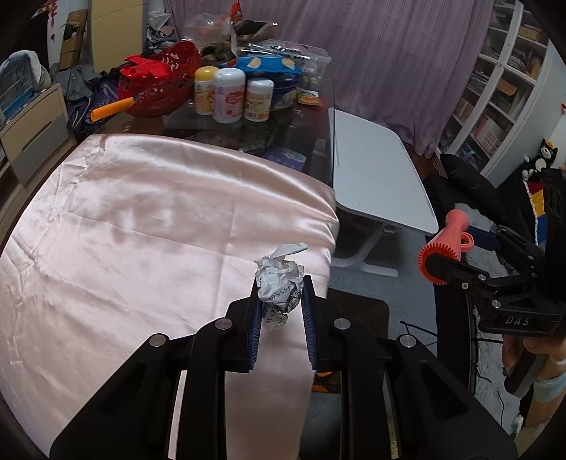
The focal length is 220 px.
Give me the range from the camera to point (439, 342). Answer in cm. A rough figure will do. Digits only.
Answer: 55
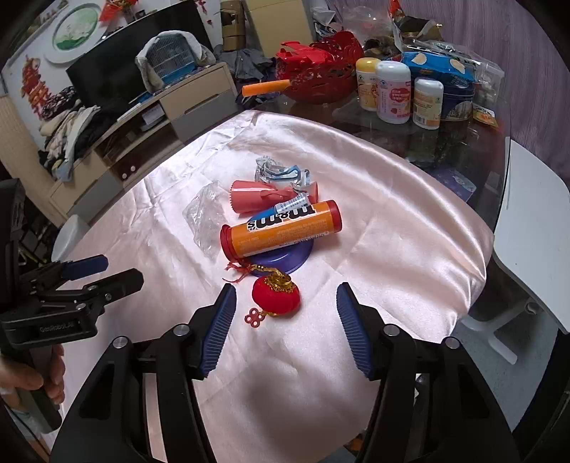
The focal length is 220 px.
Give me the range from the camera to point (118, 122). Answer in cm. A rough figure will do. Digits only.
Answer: 92
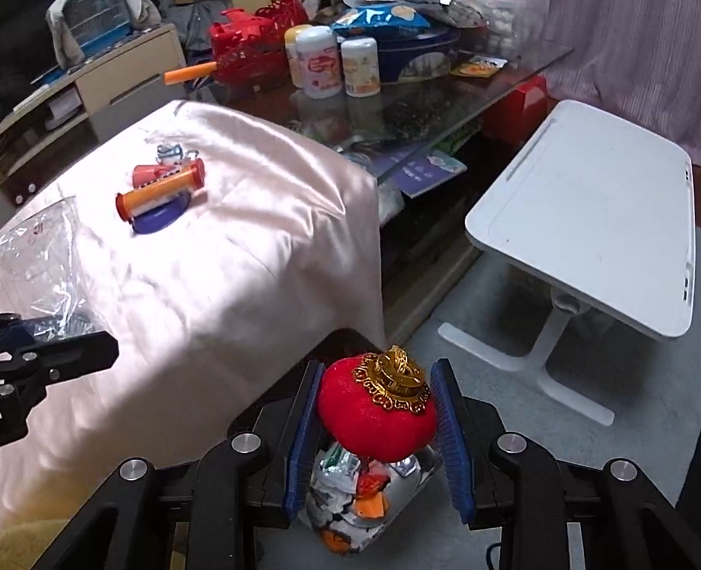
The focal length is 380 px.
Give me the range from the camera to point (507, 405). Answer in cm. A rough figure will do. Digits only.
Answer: 57
